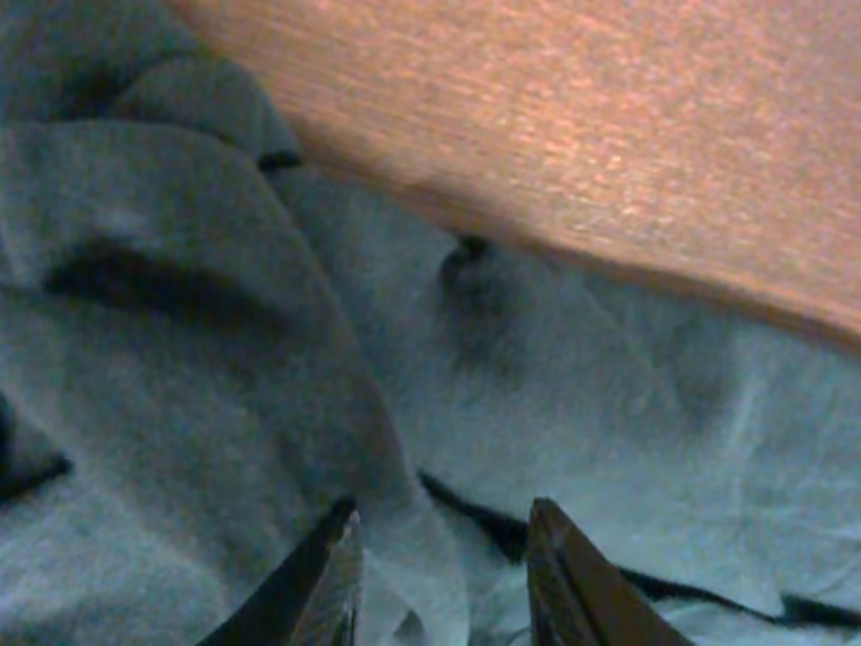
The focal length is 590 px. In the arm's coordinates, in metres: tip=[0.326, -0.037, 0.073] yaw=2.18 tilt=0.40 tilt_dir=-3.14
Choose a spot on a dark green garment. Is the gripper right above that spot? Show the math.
Dark green garment: at (594, 395)
Where the gripper would land: (391, 420)
Offset right in the picture: about 0.059 m
Offset up in the picture: about 0.004 m
Picture right, in the arm's axes = (cos(yaw), sin(yaw)) = (cos(2.18), sin(2.18)) = (-0.572, 0.820)
Picture up, in the arm's axes = (-sin(yaw), cos(yaw)) = (-0.820, -0.572)
Move = offset right * picture right + offset up * picture up = 0.059 * (-0.572, 0.820) + 0.004 * (-0.820, -0.572) = (-0.037, 0.046) m
Target = tip + move = (0.326, -0.037) + (-0.037, 0.046) = (0.289, 0.009) m
Distance to move = sqrt((-0.037)^2 + 0.046^2) = 0.059 m
Lined up (within 0.02 m)? 0.059 >= 0.02, so no
